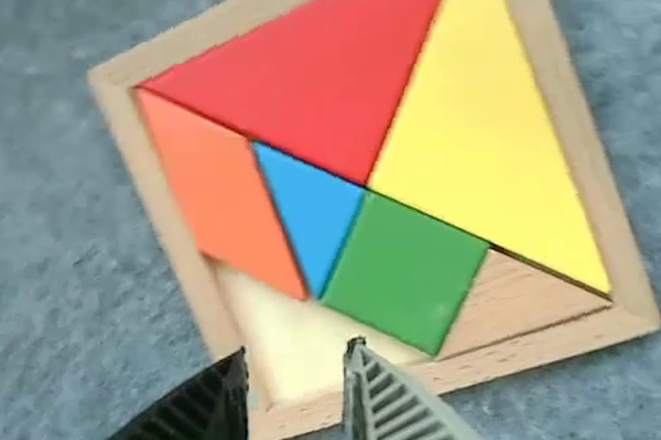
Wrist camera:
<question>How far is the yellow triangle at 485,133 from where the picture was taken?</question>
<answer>6.2 in</answer>
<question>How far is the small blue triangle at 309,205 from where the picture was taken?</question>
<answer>6.6 in</answer>
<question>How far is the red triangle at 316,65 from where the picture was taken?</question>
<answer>6.4 in</answer>
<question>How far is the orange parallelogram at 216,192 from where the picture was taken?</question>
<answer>6.8 in</answer>
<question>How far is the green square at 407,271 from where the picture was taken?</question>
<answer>6.6 in</answer>
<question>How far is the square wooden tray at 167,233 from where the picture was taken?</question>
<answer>7.0 in</answer>
